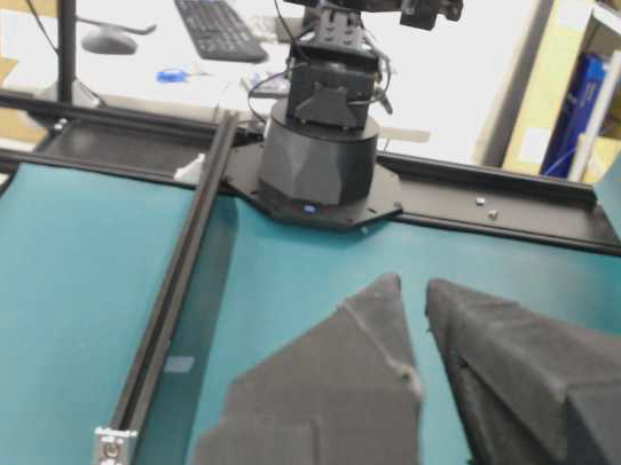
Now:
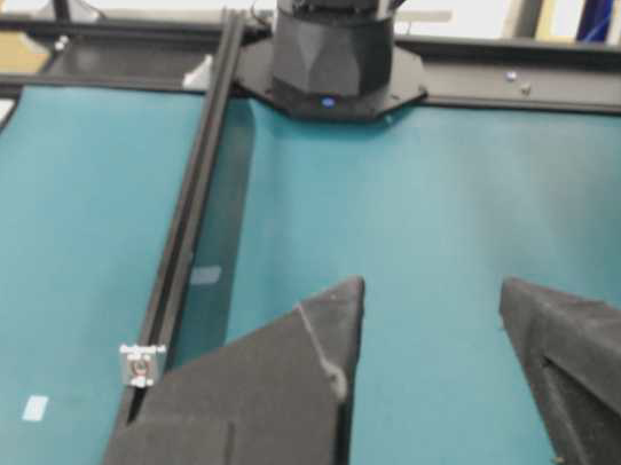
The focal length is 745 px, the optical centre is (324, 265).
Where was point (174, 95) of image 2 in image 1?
[165, 187]
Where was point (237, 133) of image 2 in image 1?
[221, 230]
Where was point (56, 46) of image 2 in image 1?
[55, 126]
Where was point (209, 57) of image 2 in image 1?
[201, 154]
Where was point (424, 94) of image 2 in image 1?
[399, 210]
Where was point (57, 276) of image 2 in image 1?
[35, 351]
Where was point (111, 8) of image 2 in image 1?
[110, 96]
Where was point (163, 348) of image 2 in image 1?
[135, 433]
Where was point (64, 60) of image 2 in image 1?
[61, 141]
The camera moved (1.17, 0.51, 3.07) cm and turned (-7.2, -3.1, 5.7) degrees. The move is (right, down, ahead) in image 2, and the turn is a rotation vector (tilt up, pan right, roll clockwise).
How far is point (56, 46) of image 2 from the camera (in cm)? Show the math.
In image 1: (55, 126)
Lens distortion: small
Corrected for the turn = (55, 126) rotated by (7.2, 3.1, -5.7) degrees = (75, 56)
Disparity in x = 75 - 56 = 19 px
Pixels from centre = 75 - 324 = -249 px
Depth = (focal length * move right - pixels from centre * move ahead) / disparity = (745 * 1.17 - (-249) * 3.07) / 19 = (871.65 - (-764.43)) / 19 = 1636.08 / 19 = 86.1 cm
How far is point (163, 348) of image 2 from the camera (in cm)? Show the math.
In image 1: (135, 433)
Lens distortion: small
Corrected for the turn = (135, 433) rotated by (7.2, 3.1, -5.7) degrees = (193, 351)
Disparity in x = 193 - 163 = 30 px
Pixels from centre = 193 - 324 = -131 px
Depth = (focal length * move right - pixels from centre * move ahead) / disparity = (745 * 1.17 - (-131) * 3.07) / 30 = (871.65 - (-402.17)) / 30 = 1273.82 / 30 = 42.5 cm
